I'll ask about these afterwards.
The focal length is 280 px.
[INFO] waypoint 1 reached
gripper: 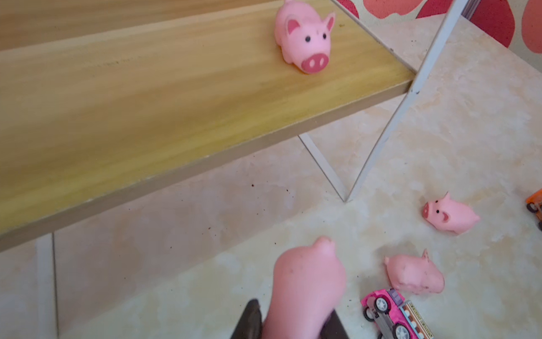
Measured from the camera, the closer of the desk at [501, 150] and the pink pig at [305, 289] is the pink pig.
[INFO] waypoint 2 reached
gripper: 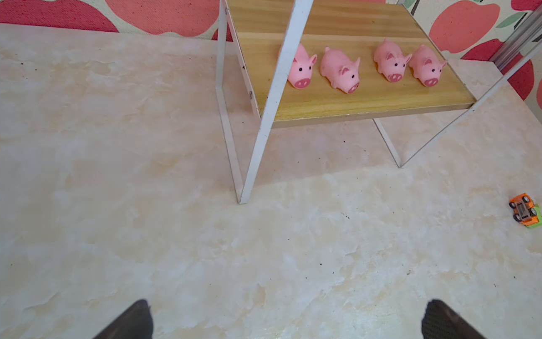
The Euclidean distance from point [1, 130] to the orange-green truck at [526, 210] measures 0.788 m.
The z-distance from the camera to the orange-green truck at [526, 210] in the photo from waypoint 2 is 0.456 m.
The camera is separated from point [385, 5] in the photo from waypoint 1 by 0.518 m.
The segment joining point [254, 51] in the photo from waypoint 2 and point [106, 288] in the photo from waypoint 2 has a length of 0.281 m.
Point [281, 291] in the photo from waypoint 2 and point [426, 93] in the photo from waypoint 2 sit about 0.285 m from each other.
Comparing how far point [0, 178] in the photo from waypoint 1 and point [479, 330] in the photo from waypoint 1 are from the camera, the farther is point [479, 330] in the photo from waypoint 1.
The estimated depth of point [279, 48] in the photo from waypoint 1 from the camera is 0.187 m.
